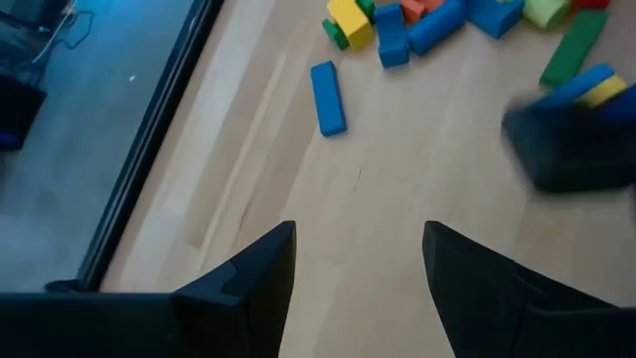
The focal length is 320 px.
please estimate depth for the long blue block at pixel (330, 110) around 0.371 meters
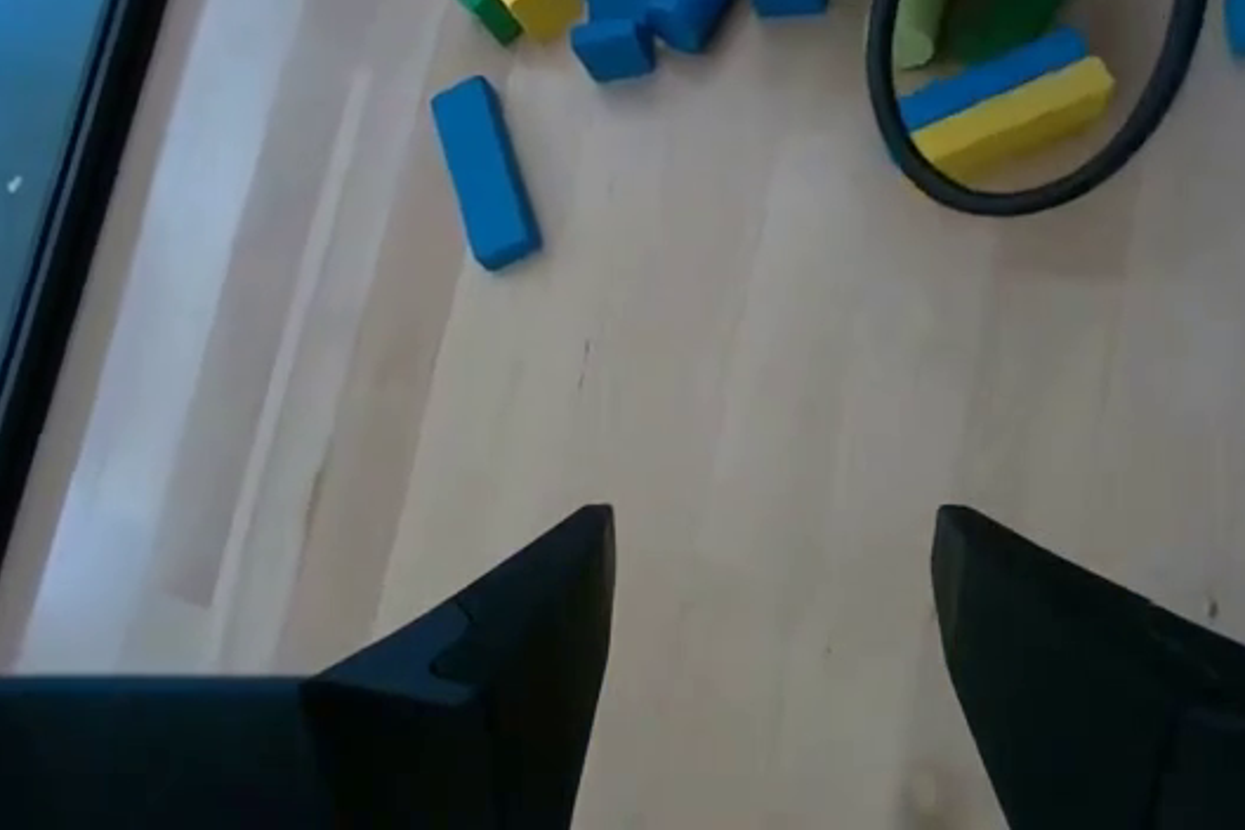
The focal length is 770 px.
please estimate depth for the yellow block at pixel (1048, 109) around 0.277 meters
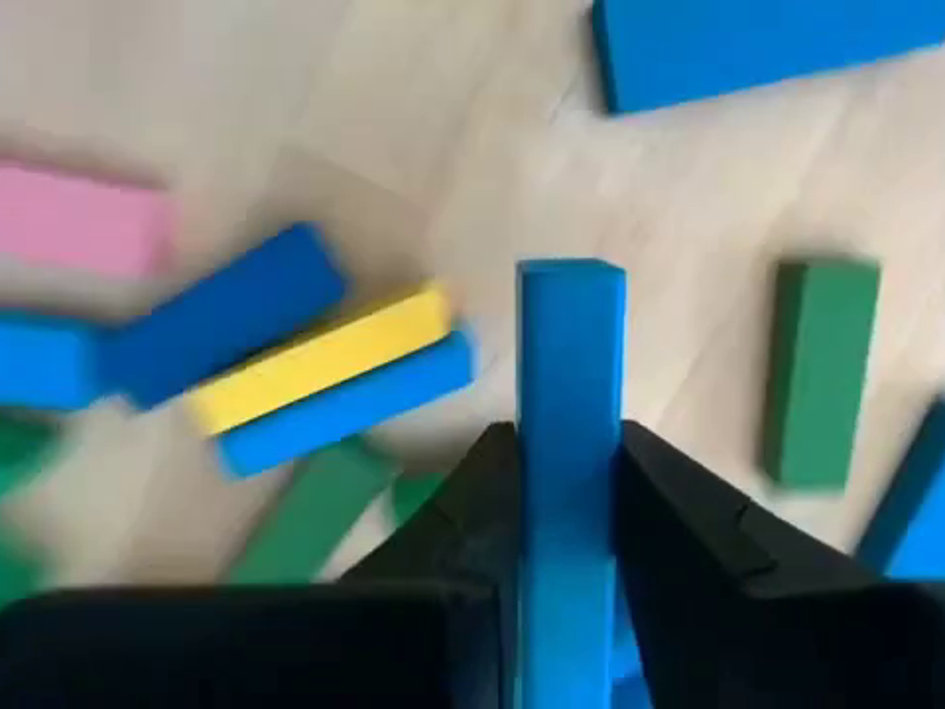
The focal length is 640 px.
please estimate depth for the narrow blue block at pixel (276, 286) around 0.176 meters
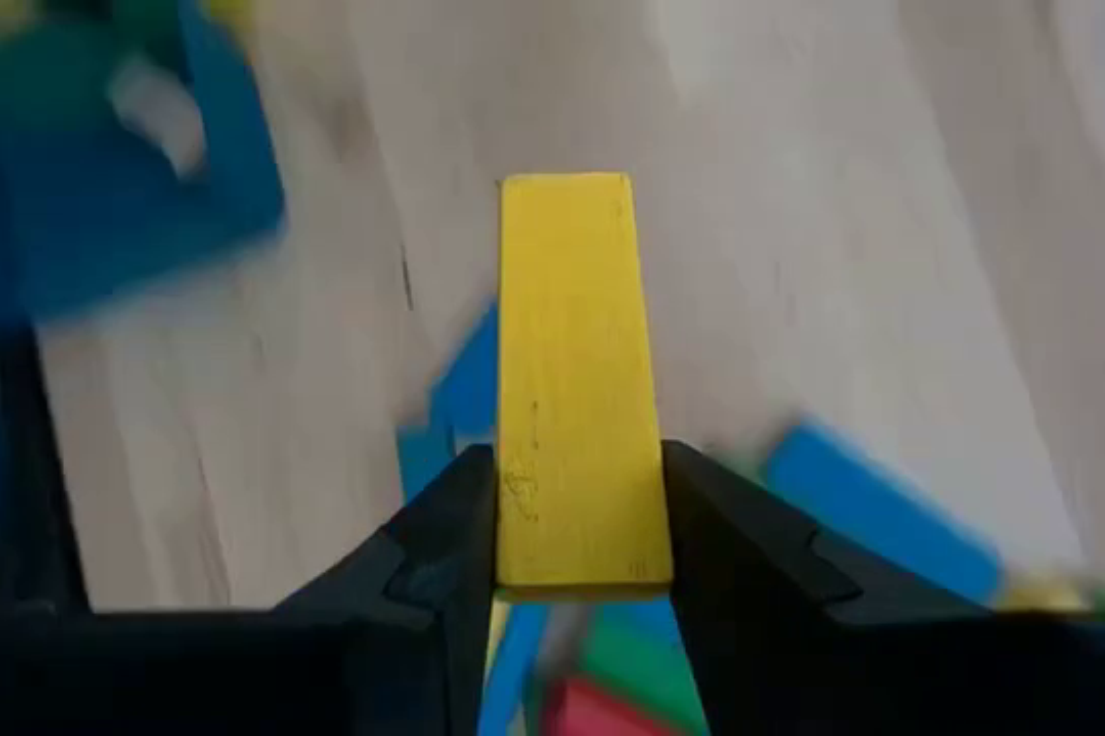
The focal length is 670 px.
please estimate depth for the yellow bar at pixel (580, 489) around 0.094 meters
